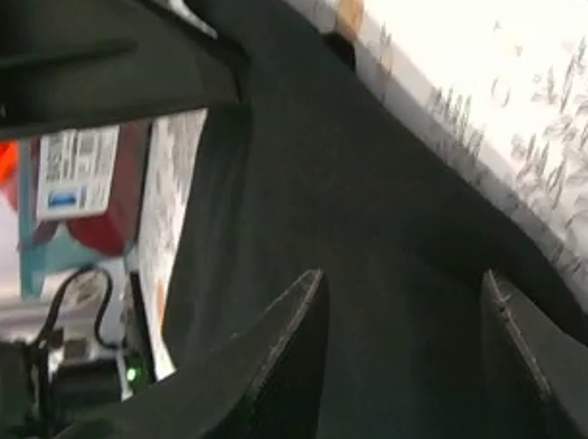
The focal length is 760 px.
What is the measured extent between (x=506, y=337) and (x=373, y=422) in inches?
2.73

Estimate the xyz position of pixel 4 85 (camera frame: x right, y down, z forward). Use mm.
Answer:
(-91, -43, 255)

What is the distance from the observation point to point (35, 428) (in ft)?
1.845

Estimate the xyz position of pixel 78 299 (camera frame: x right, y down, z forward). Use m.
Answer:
(-0.175, 0.065, 0.660)

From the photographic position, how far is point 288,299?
127mm

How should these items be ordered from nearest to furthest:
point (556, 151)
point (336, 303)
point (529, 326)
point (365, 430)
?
point (529, 326) → point (556, 151) → point (365, 430) → point (336, 303)

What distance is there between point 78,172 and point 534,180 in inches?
17.57

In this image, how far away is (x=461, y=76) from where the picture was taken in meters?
0.170

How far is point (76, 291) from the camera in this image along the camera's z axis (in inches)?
25.90

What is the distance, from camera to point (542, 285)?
0.452 feet

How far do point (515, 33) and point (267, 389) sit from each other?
0.313ft

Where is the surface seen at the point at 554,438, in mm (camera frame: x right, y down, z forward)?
(26, 22, 73)

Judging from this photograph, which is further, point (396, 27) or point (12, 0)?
point (12, 0)

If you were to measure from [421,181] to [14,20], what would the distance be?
154mm

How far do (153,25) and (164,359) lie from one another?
1.135ft

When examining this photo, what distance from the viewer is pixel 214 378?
0.309ft

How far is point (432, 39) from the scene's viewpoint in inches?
7.12

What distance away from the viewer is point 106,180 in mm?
565

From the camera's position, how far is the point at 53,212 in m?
0.568

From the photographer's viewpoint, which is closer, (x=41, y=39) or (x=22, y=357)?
(x=41, y=39)

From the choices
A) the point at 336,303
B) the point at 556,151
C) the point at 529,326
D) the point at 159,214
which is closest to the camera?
the point at 529,326

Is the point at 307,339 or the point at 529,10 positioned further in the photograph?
the point at 529,10

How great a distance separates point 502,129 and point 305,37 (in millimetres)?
92
